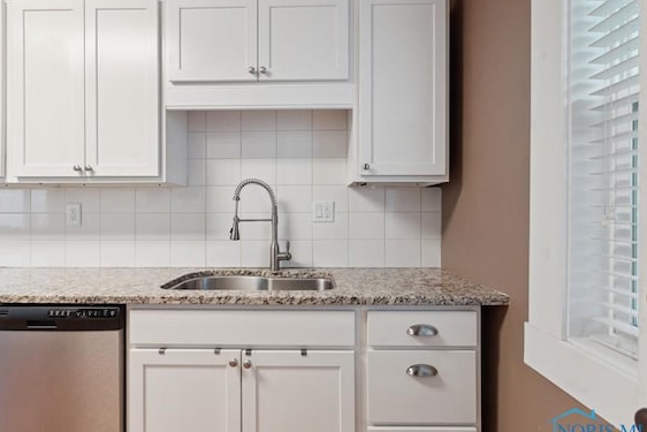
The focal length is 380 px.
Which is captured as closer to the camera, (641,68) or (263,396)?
(641,68)

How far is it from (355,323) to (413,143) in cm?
81

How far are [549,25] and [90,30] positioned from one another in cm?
175

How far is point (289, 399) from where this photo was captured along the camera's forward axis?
4.47ft

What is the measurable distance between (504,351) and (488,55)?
1061mm

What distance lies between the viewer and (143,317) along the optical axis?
136 cm

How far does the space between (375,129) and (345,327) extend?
0.84 m

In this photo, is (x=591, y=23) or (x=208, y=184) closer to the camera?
(x=591, y=23)

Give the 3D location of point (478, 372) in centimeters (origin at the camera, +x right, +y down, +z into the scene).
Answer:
(54, 55, 138)

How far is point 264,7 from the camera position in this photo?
64.7 inches

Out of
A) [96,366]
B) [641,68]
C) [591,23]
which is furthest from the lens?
[96,366]

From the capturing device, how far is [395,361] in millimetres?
1375

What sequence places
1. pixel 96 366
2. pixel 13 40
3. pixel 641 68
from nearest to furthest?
pixel 641 68 < pixel 96 366 < pixel 13 40

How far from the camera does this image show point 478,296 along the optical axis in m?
1.35

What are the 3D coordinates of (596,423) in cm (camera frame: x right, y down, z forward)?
(63, 48, 91)

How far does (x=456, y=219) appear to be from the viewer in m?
1.80

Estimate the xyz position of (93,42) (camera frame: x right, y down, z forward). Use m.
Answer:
(-1.01, -0.76, 1.64)

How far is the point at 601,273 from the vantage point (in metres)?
0.94

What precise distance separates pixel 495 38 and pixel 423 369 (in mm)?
1197

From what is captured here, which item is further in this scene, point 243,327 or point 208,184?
point 208,184

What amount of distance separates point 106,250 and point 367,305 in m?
1.44

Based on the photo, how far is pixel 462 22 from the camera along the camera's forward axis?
1.74 meters

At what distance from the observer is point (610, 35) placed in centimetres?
90
